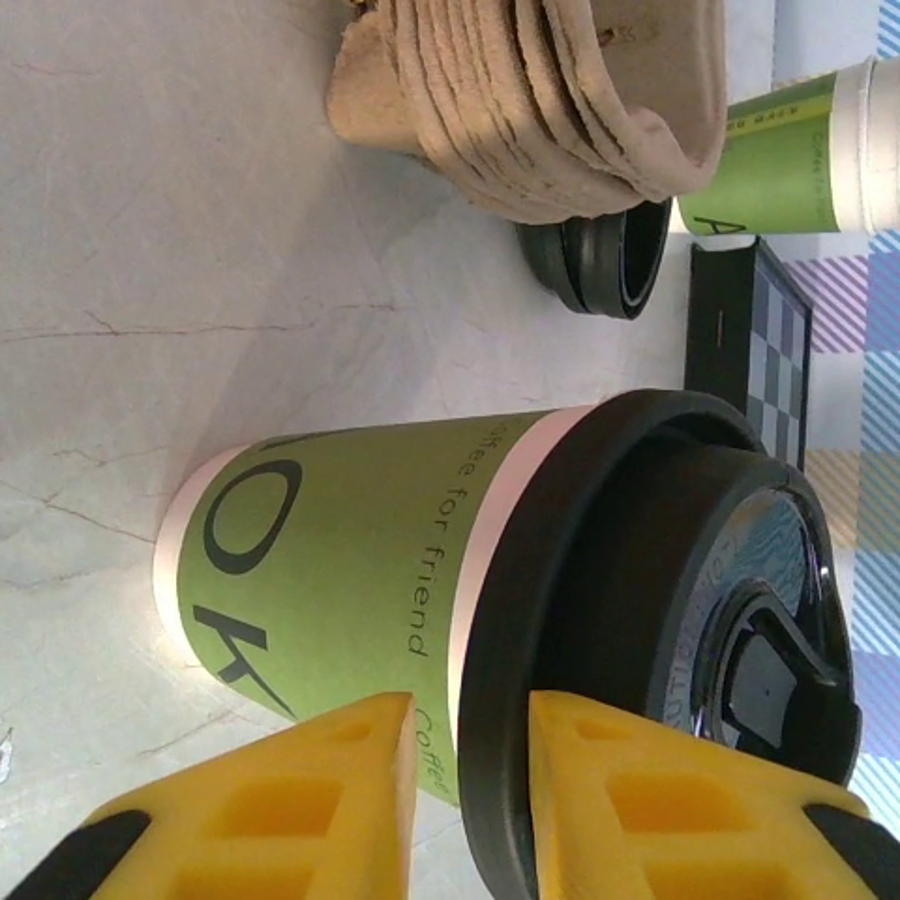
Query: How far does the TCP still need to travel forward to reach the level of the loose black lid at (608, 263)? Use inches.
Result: 8.3 in from the fingertips.
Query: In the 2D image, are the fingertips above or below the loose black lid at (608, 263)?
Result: In the 2D image, the fingertips are below the loose black lid at (608, 263).
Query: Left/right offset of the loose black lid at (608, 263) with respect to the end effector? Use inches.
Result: From here, 2.1 in to the right.
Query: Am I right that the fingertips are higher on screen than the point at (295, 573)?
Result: No.
